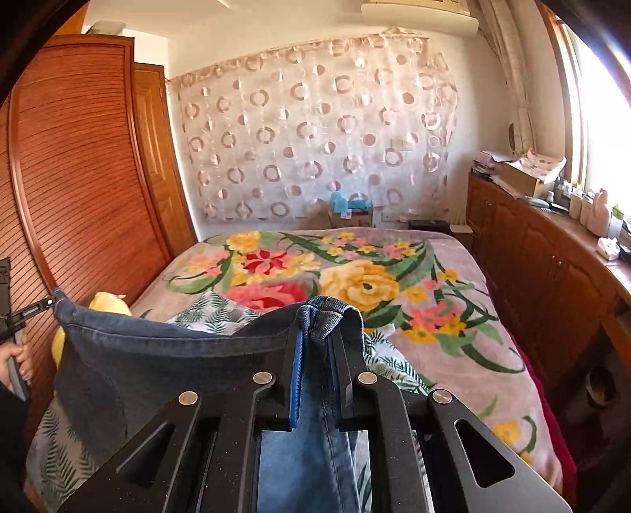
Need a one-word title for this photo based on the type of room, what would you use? Bedroom
Is the bed at column 452, row 299 at a shallower depth than pixel column 224, row 276? Write 1 for yes and 0 for no. 1
Pixel column 337, row 126 or pixel column 180, row 411, farther from camera? Pixel column 337, row 126
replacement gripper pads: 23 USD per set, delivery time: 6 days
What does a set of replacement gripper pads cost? A set of replacement gripper pads costs 23 USD.
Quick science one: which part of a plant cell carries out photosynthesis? The chloroplast
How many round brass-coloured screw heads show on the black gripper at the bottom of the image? There are four round brass-coloured screw heads.
Let me know the depth of pixel column 294, row 139. ~1.65 m
what is distance of pixel column 152, row 153 to the camera ~1.52 m
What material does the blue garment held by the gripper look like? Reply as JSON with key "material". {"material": "denim"}
